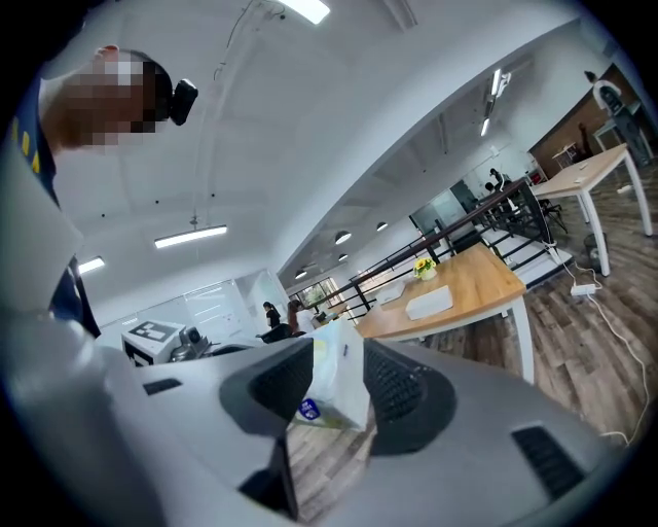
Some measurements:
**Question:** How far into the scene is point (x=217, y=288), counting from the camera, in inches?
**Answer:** The depth is 114.8in.

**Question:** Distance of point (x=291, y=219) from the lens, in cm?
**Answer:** Roughly 312.1cm from the viewpoint.

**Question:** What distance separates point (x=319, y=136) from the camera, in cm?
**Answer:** Somewhere near 215.2cm.

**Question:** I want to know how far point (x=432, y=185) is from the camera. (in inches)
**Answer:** That's 200.3in.

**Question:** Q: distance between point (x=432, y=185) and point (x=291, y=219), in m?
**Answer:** About 5.522m.

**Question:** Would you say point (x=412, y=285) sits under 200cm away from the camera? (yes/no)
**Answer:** Yes.

